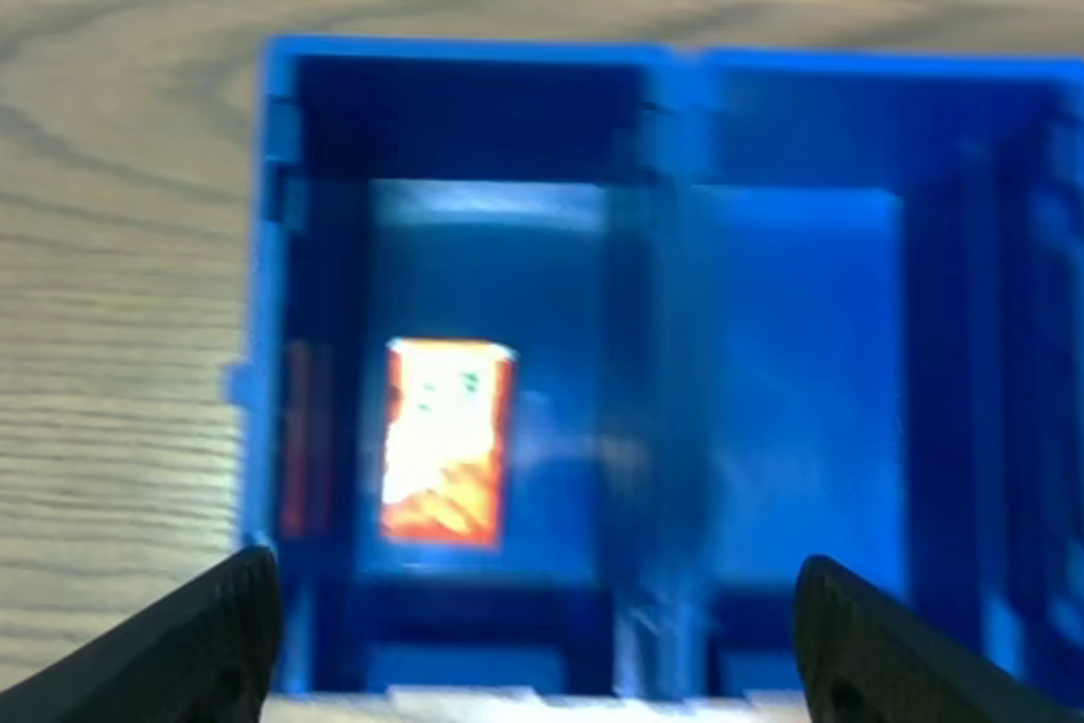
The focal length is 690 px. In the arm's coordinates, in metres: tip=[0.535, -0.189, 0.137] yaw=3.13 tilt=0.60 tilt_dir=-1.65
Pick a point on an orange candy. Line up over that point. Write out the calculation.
Orange candy: at (445, 441)
Spot straight below the gripper: (511, 501)
Offset right in the image ≈ -0.022 m
Offset up in the image ≈ 0.020 m
Image right, in the arm's axes = (cos(yaw), sin(yaw)) = (cos(3.13), sin(3.13)) = (-1.000, 0.012)
Image up, in the arm's axes = (-sin(yaw), cos(yaw)) = (-0.012, -1.000)
Move = offset right · image right + offset up · image up = -0.022 · (-1.000, 0.012) + 0.020 · (-0.012, -1.000) = (0.022, -0.020) m
Target = tip + move = (0.535, -0.189) + (0.022, -0.020) = (0.557, -0.209) m
Distance to move = √(0.022² + (-0.020)²) = 0.030 m
Already lined up (within 0.02 m)? 0.030 ≥ 0.02, so no
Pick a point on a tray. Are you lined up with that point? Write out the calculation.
Tray: at (477, 75)
Spot straight below the gripper: (511, 501)
Offset right in the image ≈ -0.014 m
Offset up in the image ≈ 0.114 m
Image right, in the arm's axes = (cos(yaw), sin(yaw)) = (cos(3.13), sin(3.13)) = (-1.000, 0.012)
Image up, in the arm's axes = (-sin(yaw), cos(yaw)) = (-0.012, -1.000)
Move = offset right · image right + offset up · image up = -0.014 · (-1.000, 0.012) + 0.114 · (-0.012, -1.000) = (0.013, -0.114) m
Target = tip + move = (0.535, -0.189) + (0.013, -0.114) = (0.548, -0.303) m
Distance to move = √(0.013² + (-0.114)²) = 0.115 m
Lined up (within 0.02 m)? 0.115 ≥ 0.02, so no
